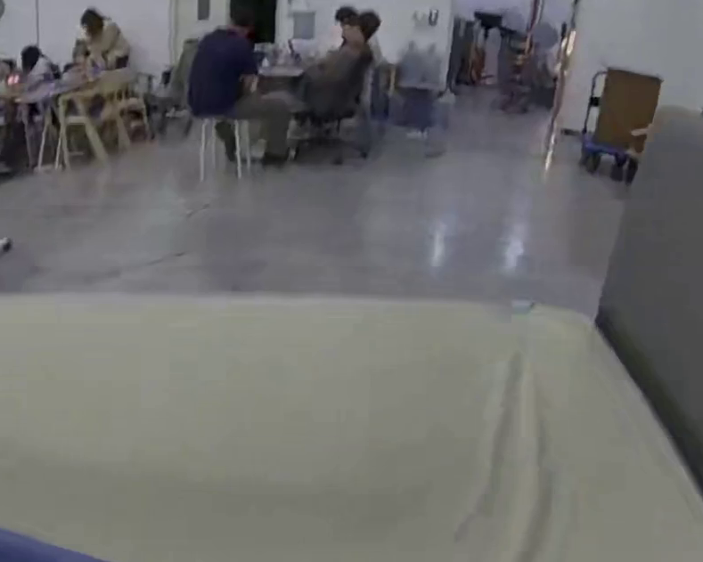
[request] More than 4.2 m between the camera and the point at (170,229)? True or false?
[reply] false
